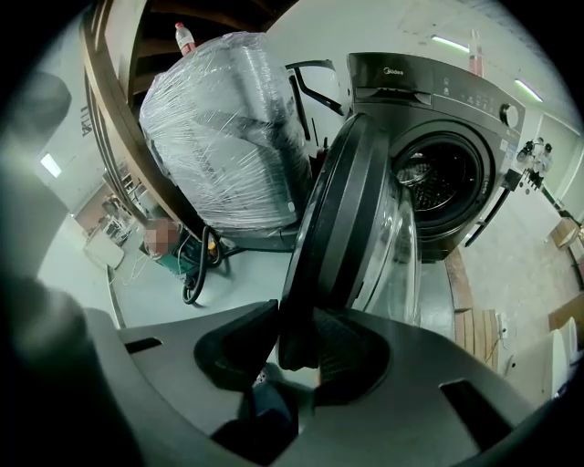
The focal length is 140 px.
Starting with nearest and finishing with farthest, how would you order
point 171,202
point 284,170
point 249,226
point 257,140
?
point 257,140
point 284,170
point 249,226
point 171,202

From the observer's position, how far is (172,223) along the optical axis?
74.8cm

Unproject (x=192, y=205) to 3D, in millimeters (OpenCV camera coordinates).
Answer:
(-604, -175, 704)

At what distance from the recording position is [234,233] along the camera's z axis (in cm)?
80.9

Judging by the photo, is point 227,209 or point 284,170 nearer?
point 284,170

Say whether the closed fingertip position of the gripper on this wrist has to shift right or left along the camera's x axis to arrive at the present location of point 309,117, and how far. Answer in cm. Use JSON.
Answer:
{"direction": "right", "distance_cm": 12.8}

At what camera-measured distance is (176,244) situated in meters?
0.720

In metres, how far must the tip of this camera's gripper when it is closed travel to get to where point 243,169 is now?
0.522

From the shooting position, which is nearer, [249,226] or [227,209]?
[227,209]

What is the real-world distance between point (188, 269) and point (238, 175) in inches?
31.00

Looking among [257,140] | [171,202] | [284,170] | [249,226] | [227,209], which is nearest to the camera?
[257,140]

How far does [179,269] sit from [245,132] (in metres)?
0.928

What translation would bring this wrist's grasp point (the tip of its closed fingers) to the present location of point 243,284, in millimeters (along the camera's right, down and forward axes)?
(-318, 258, 711)

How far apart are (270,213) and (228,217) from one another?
24.6 centimetres

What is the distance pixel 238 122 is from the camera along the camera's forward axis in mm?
370

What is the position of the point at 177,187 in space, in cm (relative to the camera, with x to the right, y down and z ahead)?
(-92.9, -37.9, 87.0)

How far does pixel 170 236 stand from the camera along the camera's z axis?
0.691 meters

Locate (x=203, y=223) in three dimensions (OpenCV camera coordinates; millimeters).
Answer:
(-839, -111, 1129)

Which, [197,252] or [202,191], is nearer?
[202,191]

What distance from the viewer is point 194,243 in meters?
0.894

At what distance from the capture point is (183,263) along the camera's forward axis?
767 mm

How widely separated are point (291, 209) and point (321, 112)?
904 mm

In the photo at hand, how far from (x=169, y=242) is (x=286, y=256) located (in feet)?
2.495

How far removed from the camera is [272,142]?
17.58 inches

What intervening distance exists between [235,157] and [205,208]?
1.280 ft

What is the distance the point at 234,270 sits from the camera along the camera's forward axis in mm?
891

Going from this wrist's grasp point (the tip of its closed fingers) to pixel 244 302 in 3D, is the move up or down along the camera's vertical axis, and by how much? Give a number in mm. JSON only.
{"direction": "down", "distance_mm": 346}
